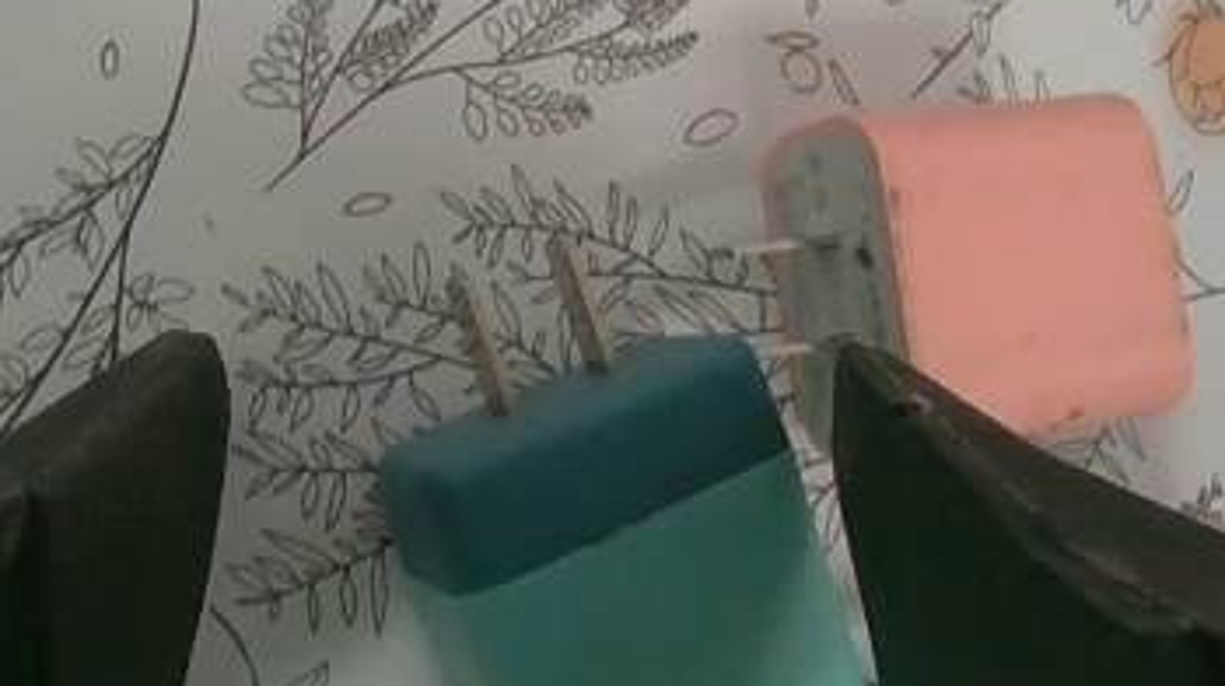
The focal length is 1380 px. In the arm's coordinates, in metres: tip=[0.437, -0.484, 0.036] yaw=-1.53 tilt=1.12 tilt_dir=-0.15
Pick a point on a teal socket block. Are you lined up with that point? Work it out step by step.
Teal socket block: at (621, 593)
Where the gripper would land if lowered vertically: (477, 378)
Offset right in the image ≈ 0.007 m
Offset up in the image ≈ -0.023 m
Image right, in the arm's axes = (cos(yaw), sin(yaw)) = (cos(-1.53), sin(-1.53)) = (0.041, -0.999)
Image up, in the arm's axes = (-sin(yaw), cos(yaw)) = (0.999, 0.041)
Move = offset right × image right + offset up × image up = 0.007 × (0.041, -0.999) + (-0.023) × (0.999, 0.041) = (-0.023, -0.008) m
Target = tip + move = (0.437, -0.484) + (-0.023, -0.008) = (0.414, -0.492) m
Distance to move = √((-0.023)² + (-0.008)²) = 0.024 m
Lined up (within 0.02 m)? 0.024 ≥ 0.02, so no
